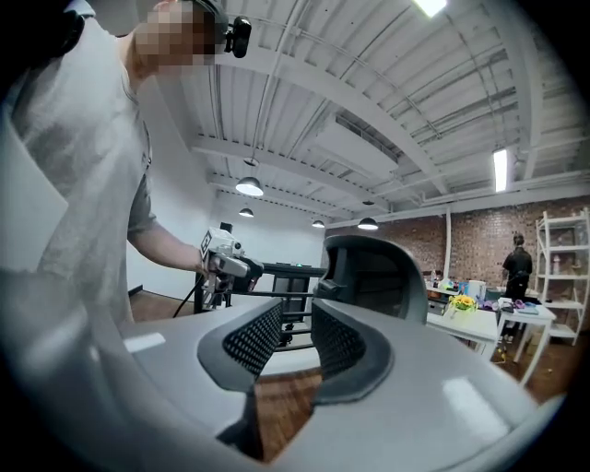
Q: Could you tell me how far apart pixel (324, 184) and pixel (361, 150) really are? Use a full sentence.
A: The direct distance between pixel (324, 184) and pixel (361, 150) works out to 1.44 metres.
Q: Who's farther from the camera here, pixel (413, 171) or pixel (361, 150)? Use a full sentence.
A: Measured from the camera, the farther of pixel (413, 171) and pixel (361, 150) is pixel (413, 171).
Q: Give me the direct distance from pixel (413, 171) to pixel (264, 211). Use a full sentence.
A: The straight-line distance between pixel (413, 171) and pixel (264, 211) is 5.46 metres.
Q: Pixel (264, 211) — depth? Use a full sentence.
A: The distance from the camera to pixel (264, 211) is 6.08 metres.
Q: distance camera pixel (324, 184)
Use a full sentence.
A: In camera coordinates, pixel (324, 184) has a depth of 3.25 metres.
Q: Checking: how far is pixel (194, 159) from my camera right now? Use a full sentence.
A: In camera coordinates, pixel (194, 159) has a depth of 2.64 metres.
